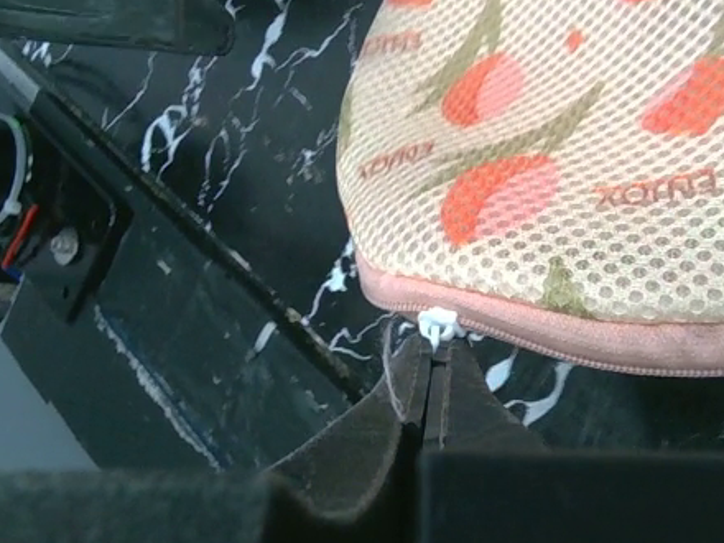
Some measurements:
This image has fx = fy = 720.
Q1. In this picture, how far from the camera is the surface at <461, 287>? Give it in mm.
A1. 134

Q2. Which is closer: the surface at <160, 129>, the surface at <288, 297>?
A2. surface at <288, 297>

Q3. Tell me the distance from the viewpoint to the surface at <199, 288>. Give it in mm.
A3. 337

Q4. nearer the camera? the surface at <433, 236> or the surface at <30, 379>
A4. surface at <433, 236>

Q5. what is distance of the surface at <288, 254> to the camera
Give it in mm.
A5. 300

